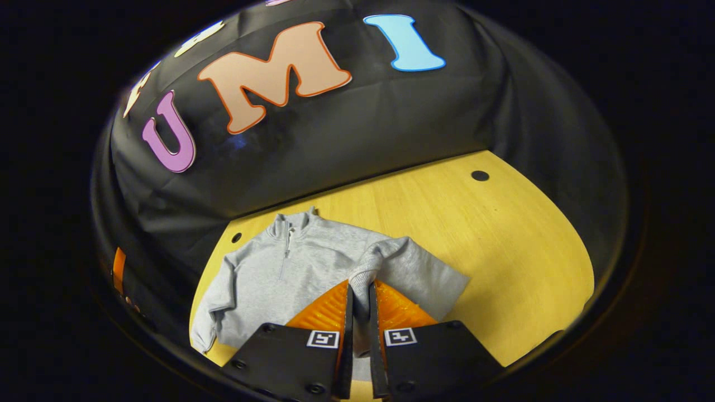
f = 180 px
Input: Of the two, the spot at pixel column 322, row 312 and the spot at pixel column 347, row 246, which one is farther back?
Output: the spot at pixel column 347, row 246
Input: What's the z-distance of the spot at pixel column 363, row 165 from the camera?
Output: around 547 millimeters
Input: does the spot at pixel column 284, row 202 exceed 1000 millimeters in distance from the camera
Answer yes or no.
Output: no
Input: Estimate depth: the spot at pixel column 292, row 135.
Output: around 446 millimeters
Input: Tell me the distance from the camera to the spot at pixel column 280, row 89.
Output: around 340 millimeters
